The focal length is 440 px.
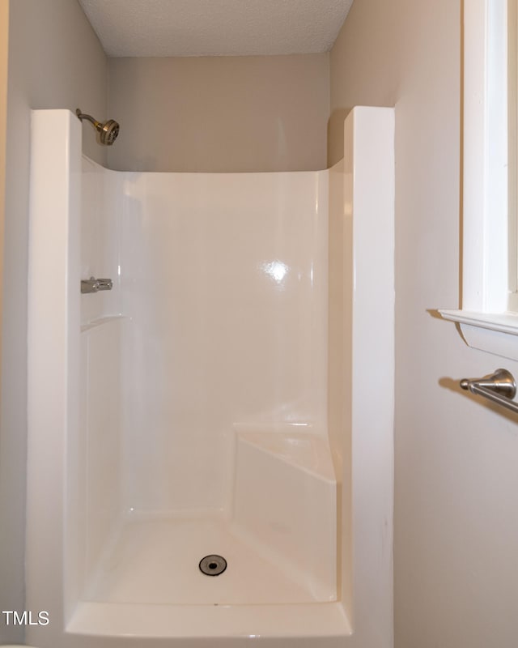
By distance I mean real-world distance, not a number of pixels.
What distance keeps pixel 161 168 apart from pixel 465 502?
76.9 inches

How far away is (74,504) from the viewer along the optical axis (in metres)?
1.29

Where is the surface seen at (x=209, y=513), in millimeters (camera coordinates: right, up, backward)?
(-221, -843, -1936)

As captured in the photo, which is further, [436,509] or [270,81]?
[270,81]

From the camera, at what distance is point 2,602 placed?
115 centimetres

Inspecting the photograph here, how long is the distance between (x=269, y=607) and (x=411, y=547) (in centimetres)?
50

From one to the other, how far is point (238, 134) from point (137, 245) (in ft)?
2.53

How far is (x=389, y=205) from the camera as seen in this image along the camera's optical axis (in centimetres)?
124

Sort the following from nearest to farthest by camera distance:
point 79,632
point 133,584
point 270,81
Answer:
point 79,632
point 133,584
point 270,81

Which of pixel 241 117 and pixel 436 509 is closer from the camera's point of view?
pixel 436 509

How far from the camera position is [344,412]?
1340 millimetres

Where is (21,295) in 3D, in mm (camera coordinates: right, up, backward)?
(-657, 79, -1205)

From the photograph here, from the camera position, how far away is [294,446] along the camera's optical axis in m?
1.77

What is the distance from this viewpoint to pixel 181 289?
1952mm

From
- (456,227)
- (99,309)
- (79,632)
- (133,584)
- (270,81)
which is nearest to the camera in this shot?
(456,227)

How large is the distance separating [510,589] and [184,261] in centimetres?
161

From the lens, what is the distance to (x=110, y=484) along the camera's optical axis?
174 cm

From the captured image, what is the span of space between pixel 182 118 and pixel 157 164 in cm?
26

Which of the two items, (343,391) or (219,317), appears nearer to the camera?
(343,391)

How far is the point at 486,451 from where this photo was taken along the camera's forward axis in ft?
2.57

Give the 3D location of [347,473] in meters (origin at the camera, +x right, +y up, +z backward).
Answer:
(0.26, -0.44, -1.29)

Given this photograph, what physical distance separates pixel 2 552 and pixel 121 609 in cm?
39

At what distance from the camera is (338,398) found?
5.48 feet
